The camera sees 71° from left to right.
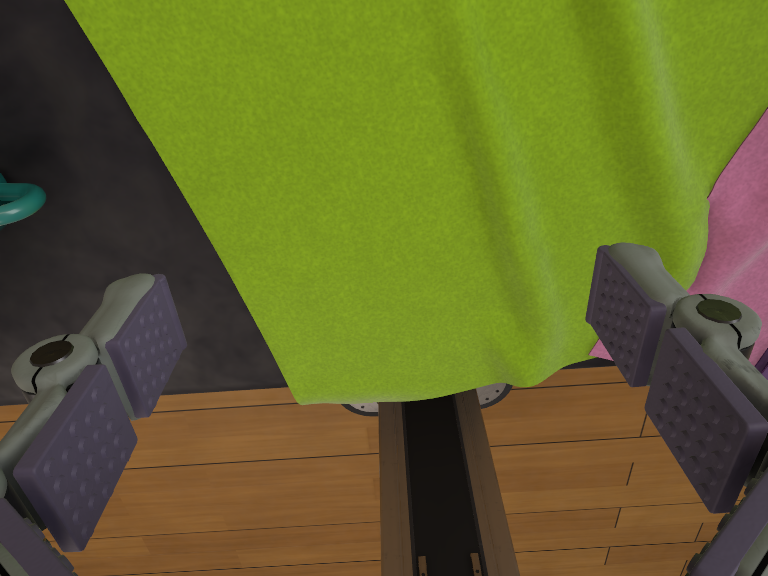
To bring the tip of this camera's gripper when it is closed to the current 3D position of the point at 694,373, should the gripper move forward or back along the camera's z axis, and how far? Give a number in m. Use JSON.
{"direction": "back", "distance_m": 0.044}

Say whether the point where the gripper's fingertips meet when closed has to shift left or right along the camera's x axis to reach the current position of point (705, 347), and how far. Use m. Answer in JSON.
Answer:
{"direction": "right", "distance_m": 0.059}

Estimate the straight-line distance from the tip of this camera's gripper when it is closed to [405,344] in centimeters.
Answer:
29.8

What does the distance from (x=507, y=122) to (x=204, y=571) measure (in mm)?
2223

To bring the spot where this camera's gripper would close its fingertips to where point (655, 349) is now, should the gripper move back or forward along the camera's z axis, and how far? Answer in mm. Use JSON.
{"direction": "back", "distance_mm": 25}

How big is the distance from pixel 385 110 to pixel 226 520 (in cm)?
188.8

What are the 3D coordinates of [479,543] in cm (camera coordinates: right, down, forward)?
(14.4, 38.5, 81.5)

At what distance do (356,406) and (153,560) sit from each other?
132.4 cm

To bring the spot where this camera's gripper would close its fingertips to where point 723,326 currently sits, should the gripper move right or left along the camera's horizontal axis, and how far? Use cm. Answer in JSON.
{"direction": "right", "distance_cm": 6.4}

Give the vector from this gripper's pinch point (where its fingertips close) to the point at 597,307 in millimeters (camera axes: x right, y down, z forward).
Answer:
(54, 3, -4)

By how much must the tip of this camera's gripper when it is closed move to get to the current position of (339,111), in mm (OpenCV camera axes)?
(-27, -110, 193)

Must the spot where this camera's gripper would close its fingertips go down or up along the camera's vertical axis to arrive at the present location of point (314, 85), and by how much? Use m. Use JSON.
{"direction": "up", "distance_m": 0.123}

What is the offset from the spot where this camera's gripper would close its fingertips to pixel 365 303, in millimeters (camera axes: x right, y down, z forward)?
(-14, 10, 272)

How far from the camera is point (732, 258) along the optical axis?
1.253 ft

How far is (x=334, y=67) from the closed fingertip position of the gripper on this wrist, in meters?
0.224

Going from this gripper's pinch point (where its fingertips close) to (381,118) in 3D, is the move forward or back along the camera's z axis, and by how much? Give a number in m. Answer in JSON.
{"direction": "forward", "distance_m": 0.196}

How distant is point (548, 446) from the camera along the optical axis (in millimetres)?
1711

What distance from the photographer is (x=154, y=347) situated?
12.5 centimetres

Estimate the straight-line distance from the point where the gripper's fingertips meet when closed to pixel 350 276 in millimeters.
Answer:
260

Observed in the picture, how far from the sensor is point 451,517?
85.5cm
